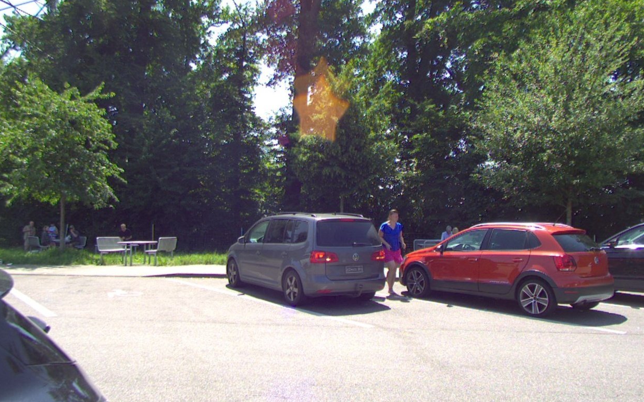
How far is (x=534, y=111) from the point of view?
18.0 m

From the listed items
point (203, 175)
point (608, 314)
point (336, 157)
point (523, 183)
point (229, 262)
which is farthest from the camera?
point (203, 175)

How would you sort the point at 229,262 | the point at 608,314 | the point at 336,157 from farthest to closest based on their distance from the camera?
the point at 336,157 > the point at 229,262 > the point at 608,314

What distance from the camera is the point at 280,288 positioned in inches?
376

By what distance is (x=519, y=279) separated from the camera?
28.9 ft

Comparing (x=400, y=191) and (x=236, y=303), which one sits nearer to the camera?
(x=236, y=303)

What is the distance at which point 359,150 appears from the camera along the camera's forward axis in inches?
723

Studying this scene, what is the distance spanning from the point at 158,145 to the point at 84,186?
829 centimetres

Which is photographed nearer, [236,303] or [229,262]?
[236,303]

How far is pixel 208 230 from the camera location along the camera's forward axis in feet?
94.5

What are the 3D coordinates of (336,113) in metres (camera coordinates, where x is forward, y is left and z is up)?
(18.99, -0.49, 3.05)

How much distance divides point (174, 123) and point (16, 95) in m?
10.1

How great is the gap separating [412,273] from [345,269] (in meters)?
2.25

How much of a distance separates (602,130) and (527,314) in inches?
449

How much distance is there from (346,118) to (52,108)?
1012 centimetres

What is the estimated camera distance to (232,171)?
27266 millimetres

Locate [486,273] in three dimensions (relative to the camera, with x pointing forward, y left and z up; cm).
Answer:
(926, -285, -123)

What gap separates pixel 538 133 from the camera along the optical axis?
17.9m

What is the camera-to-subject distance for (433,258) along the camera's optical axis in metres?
10.2

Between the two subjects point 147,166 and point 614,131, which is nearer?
point 614,131

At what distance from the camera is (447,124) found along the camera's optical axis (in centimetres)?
2643

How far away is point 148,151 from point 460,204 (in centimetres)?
1570

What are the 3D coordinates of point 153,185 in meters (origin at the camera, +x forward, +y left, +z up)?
(26.67, 8.87, 0.78)
